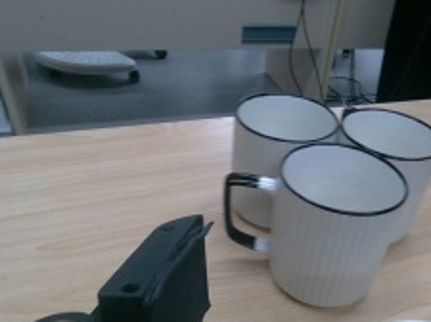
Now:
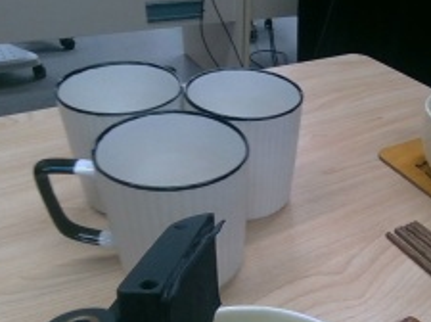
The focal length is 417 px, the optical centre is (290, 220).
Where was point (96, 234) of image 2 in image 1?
[252, 240]
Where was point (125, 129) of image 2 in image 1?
[303, 155]
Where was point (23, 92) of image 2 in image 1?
[119, 94]
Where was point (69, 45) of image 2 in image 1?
[162, 55]
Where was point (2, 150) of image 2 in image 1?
[157, 154]
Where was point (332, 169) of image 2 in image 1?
out of view
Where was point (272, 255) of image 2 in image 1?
[396, 280]
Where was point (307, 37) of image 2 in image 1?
[390, 71]
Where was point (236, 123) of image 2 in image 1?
[392, 162]
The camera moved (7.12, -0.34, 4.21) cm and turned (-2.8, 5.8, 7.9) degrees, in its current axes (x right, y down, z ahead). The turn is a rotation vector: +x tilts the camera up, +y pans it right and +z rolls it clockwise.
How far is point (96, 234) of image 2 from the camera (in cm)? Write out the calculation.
Match in image 1: (252, 240)
Lens distortion: small
Without the rotation = (252, 240) rotated by (2.8, -5.8, -7.9) degrees = (211, 228)
Shift in x = 211 - 96 = 115 px
Pixels from centre = 211 - 290 = -79 px
Depth = (focal length * move right - pixels from centre * move ahead) / shift = (417 * 7.12 - (-79) * 4.21) / 115 = (2969.04 - (-332.59)) / 115 = 3301.63 / 115 = 28.7 cm
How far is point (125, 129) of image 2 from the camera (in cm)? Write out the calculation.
Match in image 1: (303, 155)
Lens distortion: small
Without the rotation = (303, 155) rotated by (2.8, -5.8, -7.9) degrees = (250, 136)
Shift in x = 250 - 125 = 125 px
Pixels from centre = 250 - 290 = -40 px
Depth = (focal length * move right - pixels from centre * move ahead) / shift = (417 * 7.12 - (-40) * 4.21) / 125 = (2969.04 - (-168.4)) / 125 = 3137.44 / 125 = 25.1 cm
